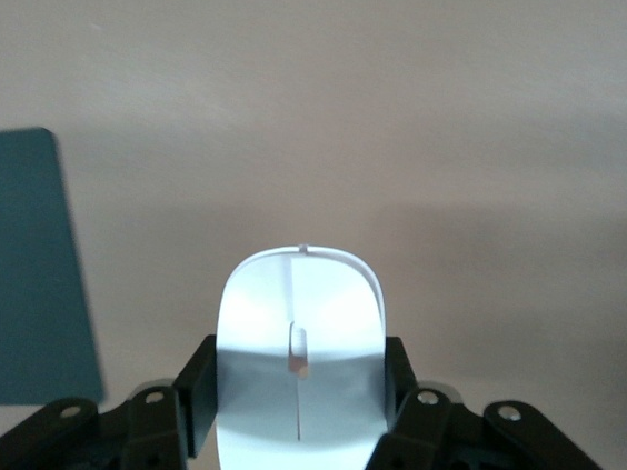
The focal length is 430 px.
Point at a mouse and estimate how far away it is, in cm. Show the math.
Position in the image: (301, 308)
Edges: (217, 357), (384, 357)
Size in pixels = 384 − 217 = 167 px
Physical size ≈ 5.3 cm
Distance = focal length × physical size / size in pixels = 430 × 5.3 / 167 = 13.6 cm
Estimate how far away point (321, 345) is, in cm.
13.2
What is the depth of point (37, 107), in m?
0.28
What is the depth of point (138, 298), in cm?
30.0
